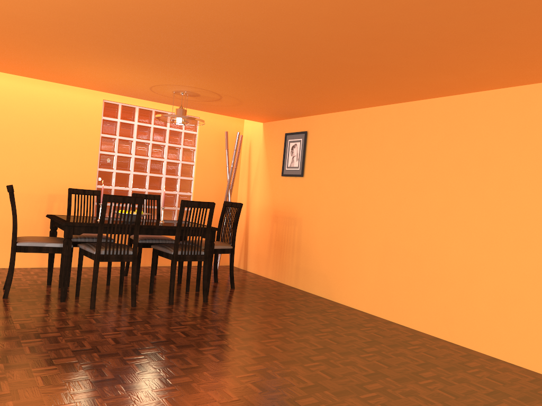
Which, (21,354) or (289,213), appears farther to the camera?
(289,213)

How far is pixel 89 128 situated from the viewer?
471 centimetres

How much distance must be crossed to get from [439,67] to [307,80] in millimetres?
904

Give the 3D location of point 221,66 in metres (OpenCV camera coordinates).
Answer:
(-0.33, -0.90, 3.10)

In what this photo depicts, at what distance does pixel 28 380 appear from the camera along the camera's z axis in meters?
2.03

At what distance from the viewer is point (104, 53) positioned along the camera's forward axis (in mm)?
3045

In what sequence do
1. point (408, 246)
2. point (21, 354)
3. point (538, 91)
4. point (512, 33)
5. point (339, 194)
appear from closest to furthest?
point (512, 33)
point (21, 354)
point (538, 91)
point (408, 246)
point (339, 194)

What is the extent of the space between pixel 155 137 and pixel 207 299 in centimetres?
216

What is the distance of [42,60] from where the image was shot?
336 cm

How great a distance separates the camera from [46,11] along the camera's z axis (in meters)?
2.37

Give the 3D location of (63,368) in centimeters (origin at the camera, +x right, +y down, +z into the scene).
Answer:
(-97, 77, 220)

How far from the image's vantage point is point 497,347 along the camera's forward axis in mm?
2942

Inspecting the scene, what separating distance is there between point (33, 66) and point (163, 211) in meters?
1.50

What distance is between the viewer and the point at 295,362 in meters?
2.54

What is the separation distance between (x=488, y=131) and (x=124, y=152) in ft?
11.5

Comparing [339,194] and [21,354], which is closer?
[21,354]

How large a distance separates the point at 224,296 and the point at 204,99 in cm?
178

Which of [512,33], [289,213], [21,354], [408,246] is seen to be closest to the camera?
[512,33]

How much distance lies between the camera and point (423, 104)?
3.53 metres

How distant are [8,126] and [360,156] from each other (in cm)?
321

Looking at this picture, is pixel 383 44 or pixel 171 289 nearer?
pixel 383 44

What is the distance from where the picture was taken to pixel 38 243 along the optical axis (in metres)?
3.40

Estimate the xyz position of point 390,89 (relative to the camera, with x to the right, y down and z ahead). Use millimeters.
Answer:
(843, -802, 3316)
